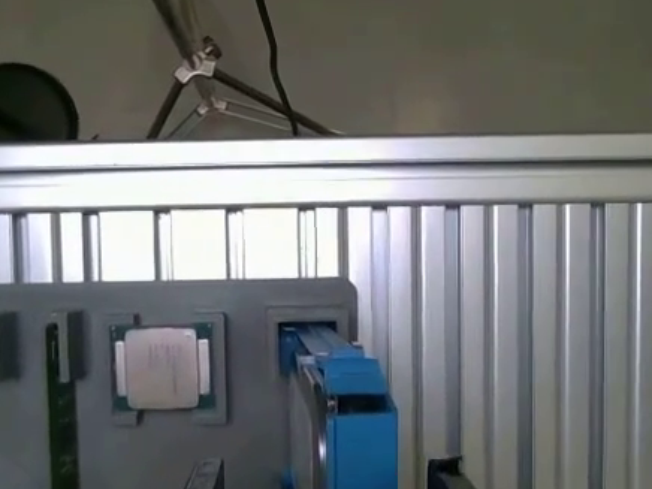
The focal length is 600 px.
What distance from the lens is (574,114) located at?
1.20 metres

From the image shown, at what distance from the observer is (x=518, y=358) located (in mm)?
330

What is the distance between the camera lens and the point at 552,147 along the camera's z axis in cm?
34.0

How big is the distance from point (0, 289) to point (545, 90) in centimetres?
111.8

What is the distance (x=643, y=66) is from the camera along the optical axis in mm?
1220

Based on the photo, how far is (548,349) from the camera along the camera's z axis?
0.33 metres

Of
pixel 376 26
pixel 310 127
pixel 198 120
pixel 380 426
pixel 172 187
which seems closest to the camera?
pixel 380 426

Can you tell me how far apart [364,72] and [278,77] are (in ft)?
0.53

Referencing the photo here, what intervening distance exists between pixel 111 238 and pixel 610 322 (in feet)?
0.91

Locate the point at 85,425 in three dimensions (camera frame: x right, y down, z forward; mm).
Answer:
(-127, 96, 297)

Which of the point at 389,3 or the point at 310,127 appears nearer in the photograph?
the point at 310,127

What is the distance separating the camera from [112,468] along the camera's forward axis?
296mm

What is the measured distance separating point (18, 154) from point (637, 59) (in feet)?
4.02

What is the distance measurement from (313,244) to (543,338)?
0.14 m

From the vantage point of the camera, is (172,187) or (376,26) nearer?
(172,187)

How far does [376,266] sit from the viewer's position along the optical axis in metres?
0.33

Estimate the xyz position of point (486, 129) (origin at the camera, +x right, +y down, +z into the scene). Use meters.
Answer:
(0.304, -0.217, 1.179)

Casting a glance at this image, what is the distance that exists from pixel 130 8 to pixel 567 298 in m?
1.05

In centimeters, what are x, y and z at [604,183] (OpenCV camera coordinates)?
(15.3, -3.3, 34.2)

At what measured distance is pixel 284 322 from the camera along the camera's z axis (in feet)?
1.00

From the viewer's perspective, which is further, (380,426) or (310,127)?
(310,127)

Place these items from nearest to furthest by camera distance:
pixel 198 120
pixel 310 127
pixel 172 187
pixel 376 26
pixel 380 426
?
pixel 380 426 < pixel 172 187 < pixel 198 120 < pixel 310 127 < pixel 376 26

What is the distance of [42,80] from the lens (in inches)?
39.97
